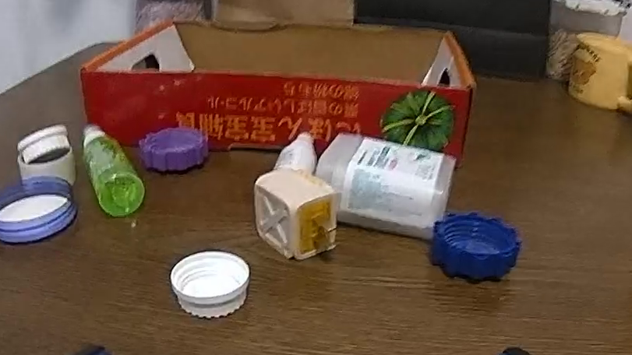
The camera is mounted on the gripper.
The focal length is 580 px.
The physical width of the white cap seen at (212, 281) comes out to 4.1 centimeters.
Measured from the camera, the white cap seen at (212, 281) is 29.8 centimeters away.
